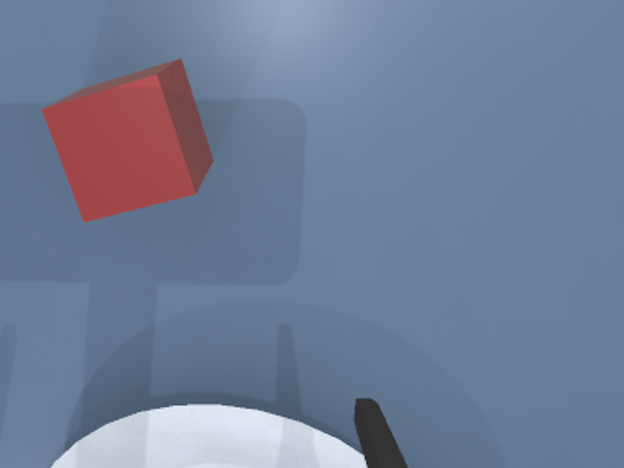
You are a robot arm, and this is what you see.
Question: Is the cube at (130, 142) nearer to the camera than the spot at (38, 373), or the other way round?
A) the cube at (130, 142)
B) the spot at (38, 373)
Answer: A)

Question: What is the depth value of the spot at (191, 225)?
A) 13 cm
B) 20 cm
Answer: B)

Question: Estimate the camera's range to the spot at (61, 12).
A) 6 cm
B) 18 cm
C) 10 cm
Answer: B)

